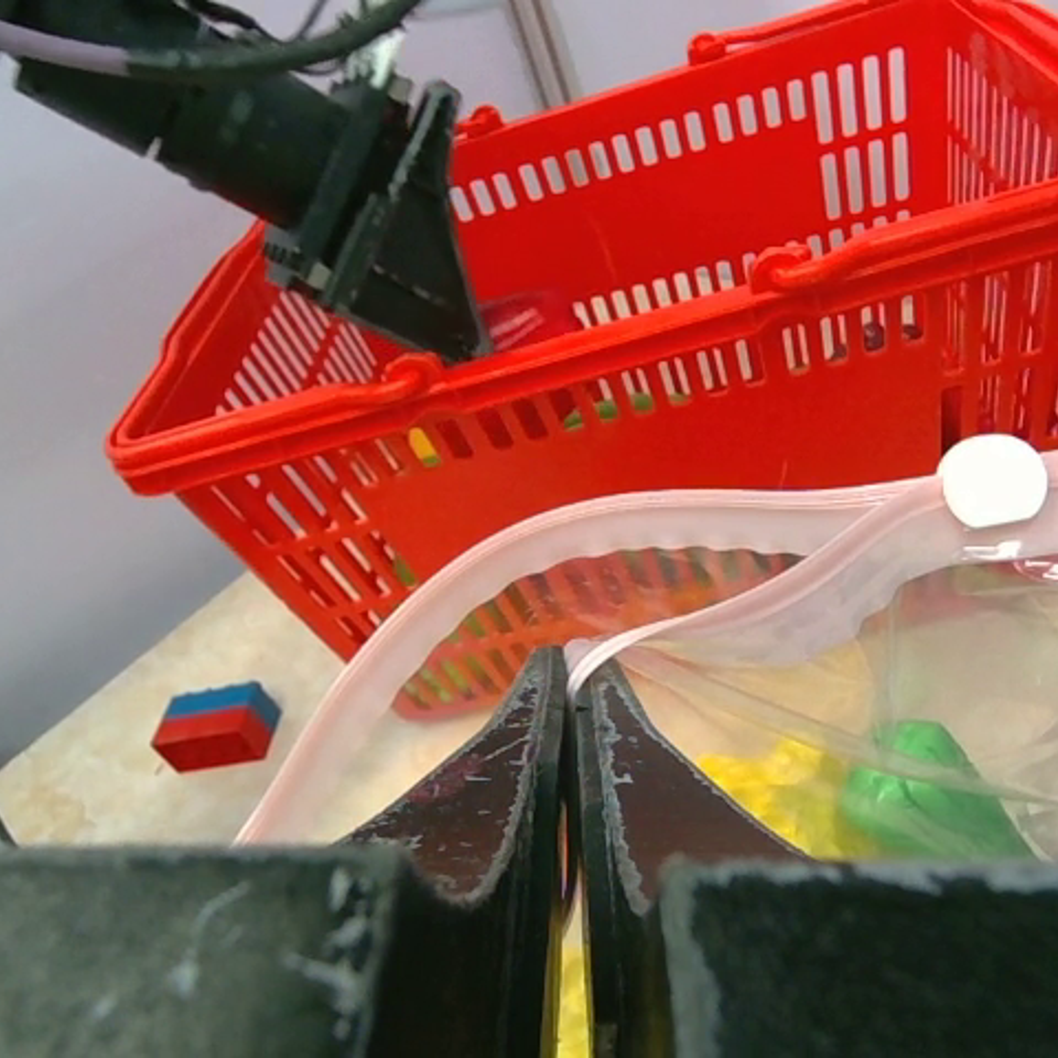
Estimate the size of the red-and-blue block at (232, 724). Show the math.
True size ≈ 7.4 cm
Endpoints: (154, 739), (277, 716)
Size in pixels = √((277 - 154)² + (739 - 716)²) = 125 px
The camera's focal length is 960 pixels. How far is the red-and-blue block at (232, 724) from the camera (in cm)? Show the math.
Depth = focal length · true size / size in pixels = 960 · 7.4 / 125 = 56.8 cm
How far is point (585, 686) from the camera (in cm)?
12.7
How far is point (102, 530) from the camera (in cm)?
72.8
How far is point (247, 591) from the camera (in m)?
0.730
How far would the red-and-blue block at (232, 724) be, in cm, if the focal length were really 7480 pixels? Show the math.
Depth = focal length · true size / size in pixels = 7480 · 7.4 / 125 = 442.8 cm
